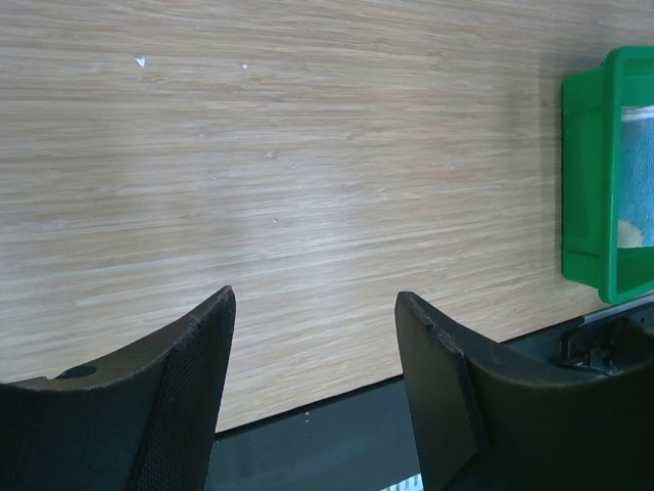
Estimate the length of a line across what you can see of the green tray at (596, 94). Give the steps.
Real size ~ 23.4 cm
Edges: (608, 56), (608, 302)
Size in the image = 302 - 56 = 246 px
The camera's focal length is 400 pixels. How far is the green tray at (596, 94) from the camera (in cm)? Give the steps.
Distance from the camera = focal length * real size / size in the image = 400 * 23.4 / 246 = 38.0 cm
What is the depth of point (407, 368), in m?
0.13
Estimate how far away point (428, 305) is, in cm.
12.2
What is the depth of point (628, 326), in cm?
47.9
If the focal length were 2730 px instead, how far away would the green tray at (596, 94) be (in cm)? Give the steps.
Distance from the camera = focal length * real size / size in the image = 2730 * 23.4 / 246 = 259.7 cm
